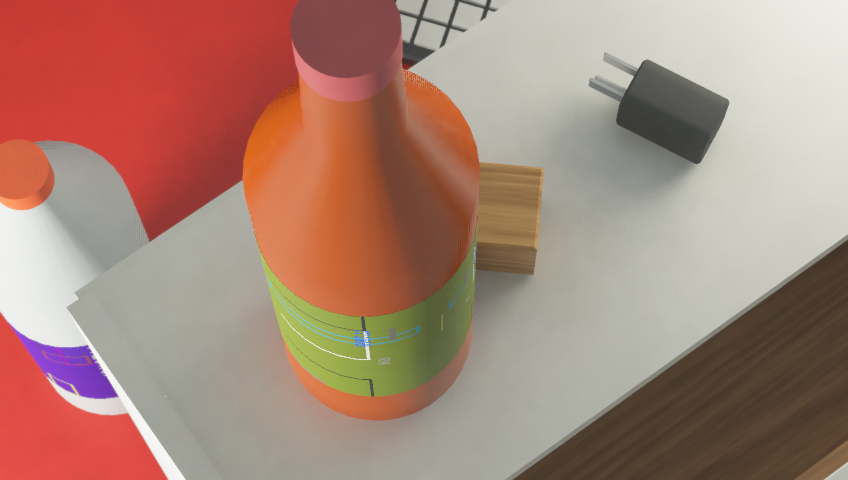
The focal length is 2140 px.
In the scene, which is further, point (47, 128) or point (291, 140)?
point (47, 128)

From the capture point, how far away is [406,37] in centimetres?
134.2

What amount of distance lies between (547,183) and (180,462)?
188 mm

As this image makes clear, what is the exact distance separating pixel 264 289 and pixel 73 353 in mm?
310

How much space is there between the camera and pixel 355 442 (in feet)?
2.786

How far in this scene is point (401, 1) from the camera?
1.350 m

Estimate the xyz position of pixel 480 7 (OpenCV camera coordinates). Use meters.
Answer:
(0.036, -0.147, 1.351)

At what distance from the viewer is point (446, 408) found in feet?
2.799

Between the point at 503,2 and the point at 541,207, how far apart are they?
48.9 cm

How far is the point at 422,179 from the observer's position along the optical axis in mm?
652

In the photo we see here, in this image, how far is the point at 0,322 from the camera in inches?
51.36

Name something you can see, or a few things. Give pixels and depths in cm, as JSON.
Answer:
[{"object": "cube", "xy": [508, 217], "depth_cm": 84.1}, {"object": "charger", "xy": [665, 107], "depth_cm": 86.2}]

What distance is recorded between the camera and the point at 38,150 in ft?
3.303

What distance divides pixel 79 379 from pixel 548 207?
418mm

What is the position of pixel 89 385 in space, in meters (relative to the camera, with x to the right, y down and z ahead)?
(-0.190, 0.083, 1.218)

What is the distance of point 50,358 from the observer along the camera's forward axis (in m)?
1.171

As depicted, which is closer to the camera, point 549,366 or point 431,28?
point 549,366

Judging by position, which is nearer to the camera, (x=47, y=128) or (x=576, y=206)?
(x=576, y=206)
